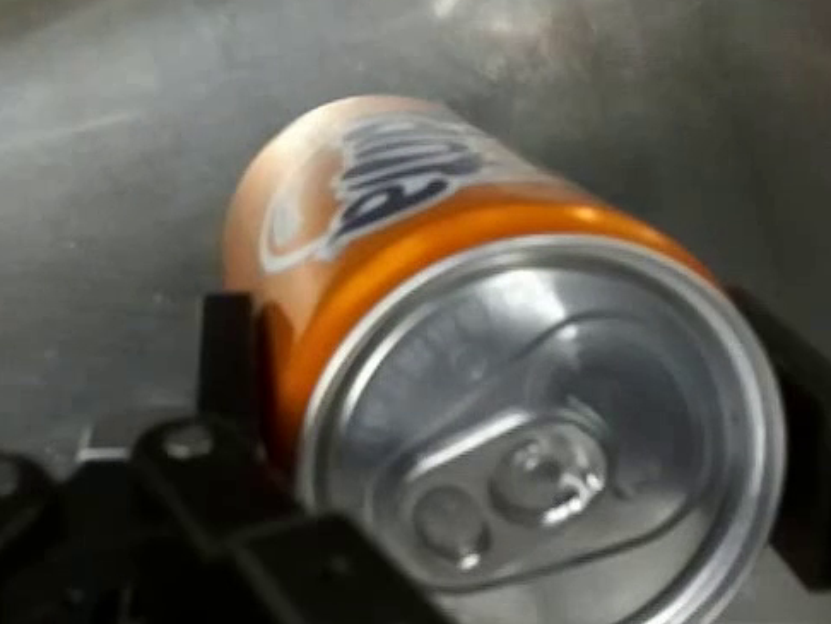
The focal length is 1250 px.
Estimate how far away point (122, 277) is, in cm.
26.3
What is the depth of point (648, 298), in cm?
14.2
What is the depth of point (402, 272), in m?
0.140
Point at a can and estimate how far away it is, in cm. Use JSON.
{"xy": [520, 382], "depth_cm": 14.3}
